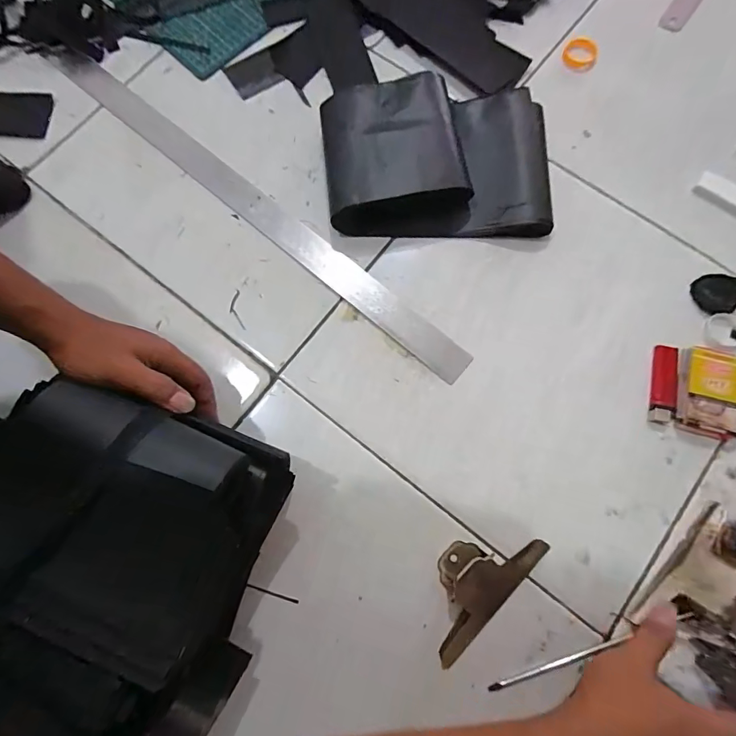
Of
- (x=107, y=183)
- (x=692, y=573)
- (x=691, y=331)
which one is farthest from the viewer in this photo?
(x=107, y=183)

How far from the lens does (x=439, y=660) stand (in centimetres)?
38.3

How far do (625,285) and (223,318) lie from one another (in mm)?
442

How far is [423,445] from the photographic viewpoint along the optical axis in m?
0.439

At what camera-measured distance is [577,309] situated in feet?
1.533

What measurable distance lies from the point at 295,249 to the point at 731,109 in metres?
0.544

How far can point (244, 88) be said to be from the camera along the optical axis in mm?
547

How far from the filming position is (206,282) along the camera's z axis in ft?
1.578

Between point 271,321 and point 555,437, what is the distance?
32.1 centimetres

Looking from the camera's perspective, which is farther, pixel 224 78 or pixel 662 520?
pixel 224 78

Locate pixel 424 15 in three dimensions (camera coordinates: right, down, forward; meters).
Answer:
(0.072, -0.454, 0.553)

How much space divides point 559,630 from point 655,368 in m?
0.275

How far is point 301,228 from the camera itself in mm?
496

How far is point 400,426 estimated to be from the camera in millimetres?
446

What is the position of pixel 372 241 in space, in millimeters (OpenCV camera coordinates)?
(6, -145, 492)

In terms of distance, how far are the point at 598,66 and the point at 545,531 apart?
56.7 cm

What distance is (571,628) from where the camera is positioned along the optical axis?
1.295 ft

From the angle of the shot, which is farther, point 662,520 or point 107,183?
point 107,183

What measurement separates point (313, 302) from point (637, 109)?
18.03 inches

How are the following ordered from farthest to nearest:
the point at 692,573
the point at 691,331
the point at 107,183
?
1. the point at 107,183
2. the point at 691,331
3. the point at 692,573

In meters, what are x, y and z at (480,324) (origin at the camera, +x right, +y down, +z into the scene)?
(0.122, -0.047, 0.466)

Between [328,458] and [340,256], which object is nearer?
[328,458]

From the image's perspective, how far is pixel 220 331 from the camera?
1.539 feet
